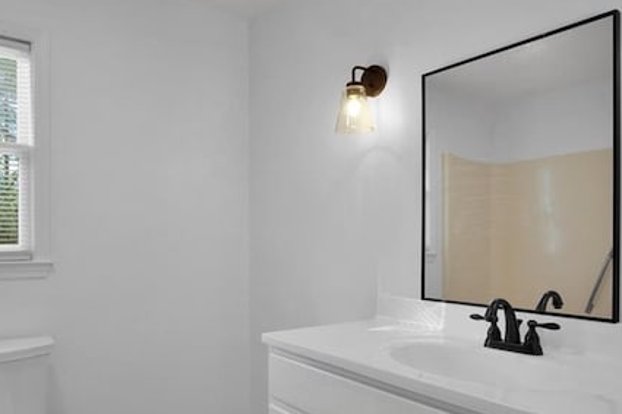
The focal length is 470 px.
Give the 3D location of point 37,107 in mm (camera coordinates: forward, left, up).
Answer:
(1986, 1196, 435)

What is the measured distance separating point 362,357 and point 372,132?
1.04m

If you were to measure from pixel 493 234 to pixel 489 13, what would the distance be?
0.73 m

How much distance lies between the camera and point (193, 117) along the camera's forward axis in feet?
8.19

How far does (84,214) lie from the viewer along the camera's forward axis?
208cm

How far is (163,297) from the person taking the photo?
2.31m

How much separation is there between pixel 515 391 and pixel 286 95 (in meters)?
1.83

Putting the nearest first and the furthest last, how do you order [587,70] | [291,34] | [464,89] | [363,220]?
[587,70], [464,89], [363,220], [291,34]

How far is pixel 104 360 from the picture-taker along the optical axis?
2.10 m

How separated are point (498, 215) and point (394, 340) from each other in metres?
0.53

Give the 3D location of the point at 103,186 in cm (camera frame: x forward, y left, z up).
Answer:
(215, 98, 10)

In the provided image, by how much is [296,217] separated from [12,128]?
1.34 m

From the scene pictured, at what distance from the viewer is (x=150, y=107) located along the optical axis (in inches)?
92.1

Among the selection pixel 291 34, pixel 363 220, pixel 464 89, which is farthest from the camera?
pixel 291 34

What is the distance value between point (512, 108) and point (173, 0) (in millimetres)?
1765

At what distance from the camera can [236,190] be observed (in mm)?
2642

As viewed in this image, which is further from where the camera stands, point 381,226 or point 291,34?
point 291,34

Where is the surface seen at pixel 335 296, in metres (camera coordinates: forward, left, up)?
(2.14, -0.11, -0.41)

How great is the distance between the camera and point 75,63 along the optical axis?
211 cm

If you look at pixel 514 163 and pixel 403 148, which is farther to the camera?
pixel 403 148

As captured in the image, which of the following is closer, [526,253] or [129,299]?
[526,253]

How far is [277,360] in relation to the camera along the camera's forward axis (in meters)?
1.53

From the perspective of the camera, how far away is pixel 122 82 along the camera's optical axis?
2.26 meters
